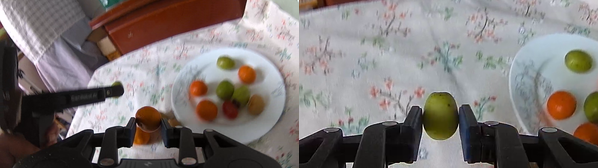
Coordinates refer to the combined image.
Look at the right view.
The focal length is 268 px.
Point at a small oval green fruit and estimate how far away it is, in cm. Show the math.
Position in the image: (441, 115)
Edges: (440, 92), (440, 140)
Size in the image = 140 - 92 = 48 px
Real size ≈ 2.9 cm
Distance = focal length × real size / size in the image = 268 × 2.9 / 48 = 16.2 cm
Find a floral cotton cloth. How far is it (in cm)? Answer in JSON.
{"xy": [356, 51], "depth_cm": 29.5}
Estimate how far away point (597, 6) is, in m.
0.408
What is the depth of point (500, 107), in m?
0.261
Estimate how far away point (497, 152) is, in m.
0.086
